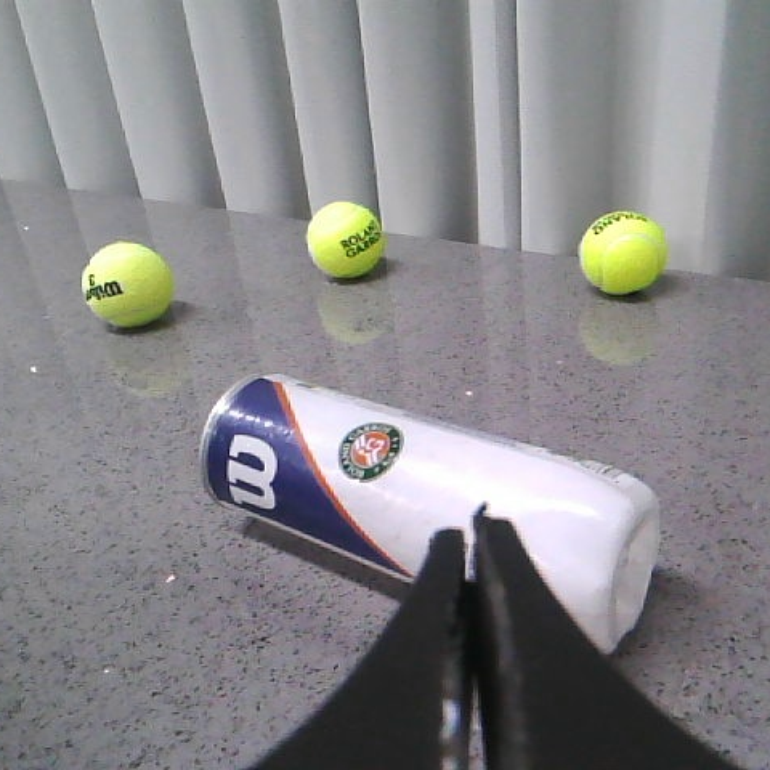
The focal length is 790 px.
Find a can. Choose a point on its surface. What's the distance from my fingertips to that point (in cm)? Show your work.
Where the fingertips would meet: pixel (480, 583), depth ≈ 11.7 cm
Can: pixel (363, 477), depth ≈ 32.9 cm
Ahead = object depth - fingertip depth = 32.9 - 11.7 = 21.2 cm
Right of the fingertips ≈ -4.3 cm
Down from the fingertips ≈ 1.4 cm
Distance = sqrt(ahead^2 + right^2 + down^2) = sqrt(21.2^2 + (-4.3)^2 + 1.4^2) = 21.7 cm
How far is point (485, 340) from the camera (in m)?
0.591
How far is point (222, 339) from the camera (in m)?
0.611
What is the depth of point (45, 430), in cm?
50.6
